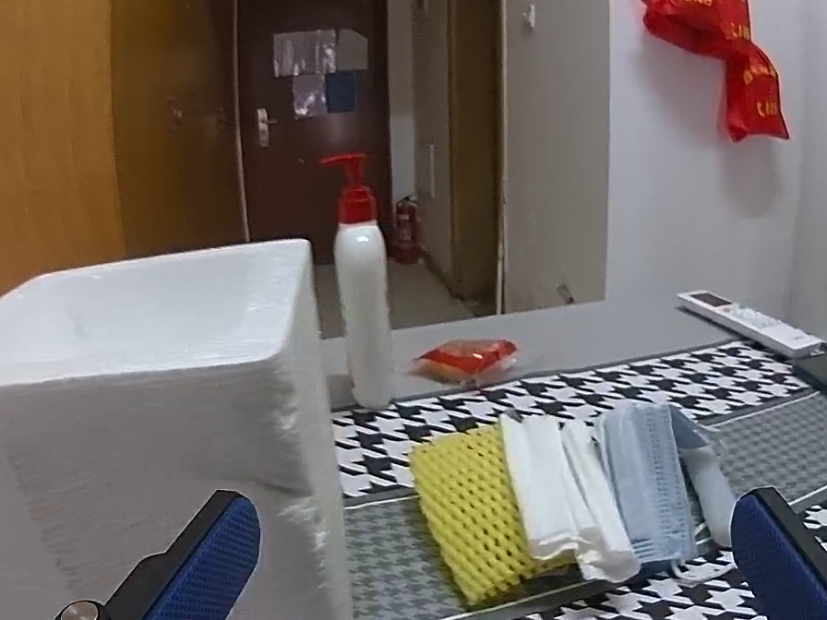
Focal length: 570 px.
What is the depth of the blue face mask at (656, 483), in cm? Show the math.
Physical span ≈ 3.8 cm
Edge pixels: (613, 493), (685, 478)
Apparent span = √((685 - 613)² + (493 - 478)²) = 74 px
Distance from the camera = focal length · physical span / apparent span = 570 · 3.8 / 74 = 29.3 cm
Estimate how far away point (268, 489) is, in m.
0.16
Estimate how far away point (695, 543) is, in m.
0.27
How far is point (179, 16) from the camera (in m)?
1.68
